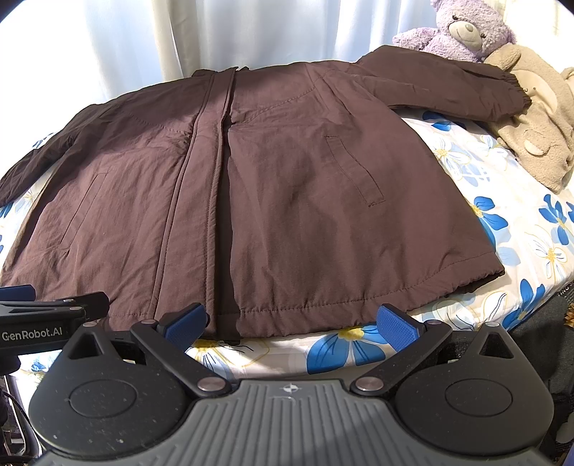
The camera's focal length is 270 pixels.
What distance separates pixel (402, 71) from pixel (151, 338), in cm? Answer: 49.0
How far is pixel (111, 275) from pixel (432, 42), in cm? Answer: 62.9
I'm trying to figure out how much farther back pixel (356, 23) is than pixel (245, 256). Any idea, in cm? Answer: 29.8
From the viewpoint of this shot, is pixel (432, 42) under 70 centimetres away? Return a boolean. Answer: true
